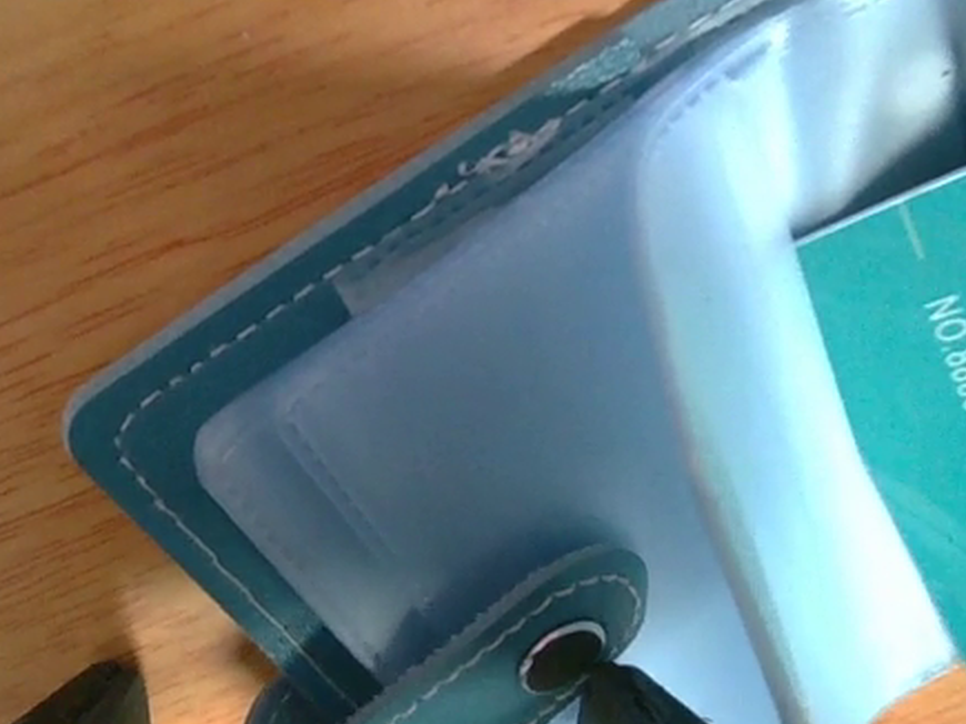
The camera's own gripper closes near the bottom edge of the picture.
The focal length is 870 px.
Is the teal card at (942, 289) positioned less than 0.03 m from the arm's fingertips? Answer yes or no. no
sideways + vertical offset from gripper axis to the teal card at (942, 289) right by 0.053 m, then up by 0.047 m
